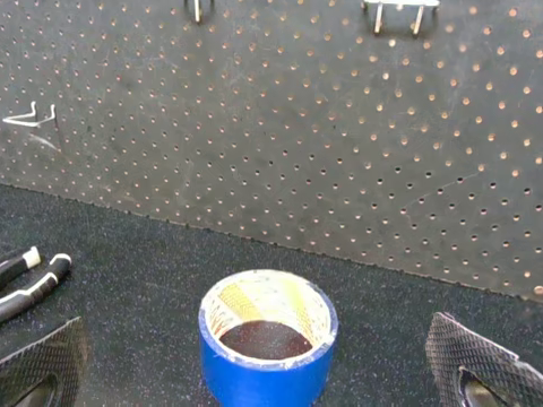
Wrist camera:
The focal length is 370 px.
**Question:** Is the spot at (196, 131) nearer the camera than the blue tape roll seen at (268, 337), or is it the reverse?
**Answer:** The blue tape roll seen at (268, 337).

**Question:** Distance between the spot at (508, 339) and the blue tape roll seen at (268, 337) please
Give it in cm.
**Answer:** Approx. 19.6 cm.

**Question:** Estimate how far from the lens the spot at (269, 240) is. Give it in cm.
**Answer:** Approx. 40.0 cm.

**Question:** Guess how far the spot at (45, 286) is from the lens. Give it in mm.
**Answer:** Approx. 311 mm.

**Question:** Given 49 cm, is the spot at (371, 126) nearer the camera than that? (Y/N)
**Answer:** Y.

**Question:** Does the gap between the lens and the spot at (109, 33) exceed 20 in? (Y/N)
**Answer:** N.

